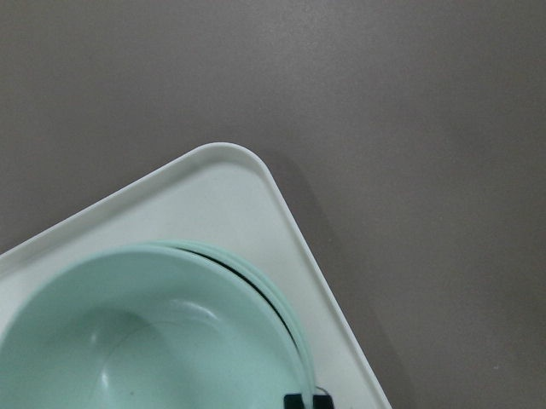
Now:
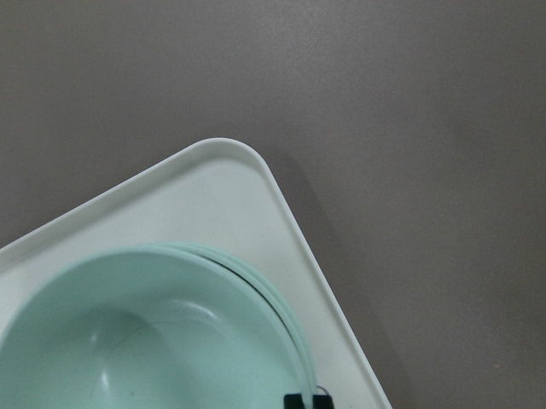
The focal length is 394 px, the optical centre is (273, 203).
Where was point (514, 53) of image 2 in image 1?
[512, 57]
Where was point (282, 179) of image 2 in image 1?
[283, 182]
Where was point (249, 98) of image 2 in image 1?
[250, 103]
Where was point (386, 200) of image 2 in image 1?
[386, 203]
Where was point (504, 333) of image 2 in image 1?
[503, 335]
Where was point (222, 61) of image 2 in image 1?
[223, 67]
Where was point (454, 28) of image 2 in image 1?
[452, 33]
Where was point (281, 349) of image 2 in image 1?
[282, 351]
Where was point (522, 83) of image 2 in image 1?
[520, 87]
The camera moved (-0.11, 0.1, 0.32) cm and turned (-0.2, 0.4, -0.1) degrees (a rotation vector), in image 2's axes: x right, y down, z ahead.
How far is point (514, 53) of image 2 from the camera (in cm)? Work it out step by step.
Match in image 1: (512, 57)
Lens distortion: small
Without the rotation = (512, 57) rotated by (0.2, -0.4, 0.1) degrees = (509, 56)
Parallax in x = 509 − 514 = -5 px, too small to triangulate
Depth ≈ 23.0 cm
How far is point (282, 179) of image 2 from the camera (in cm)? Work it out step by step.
Match in image 1: (283, 182)
Lens distortion: small
Without the rotation = (283, 182) rotated by (0.2, -0.4, 0.1) degrees = (280, 181)
Parallax in x = 280 − 282 = -2 px, too small to triangulate
Depth ≈ 24.3 cm
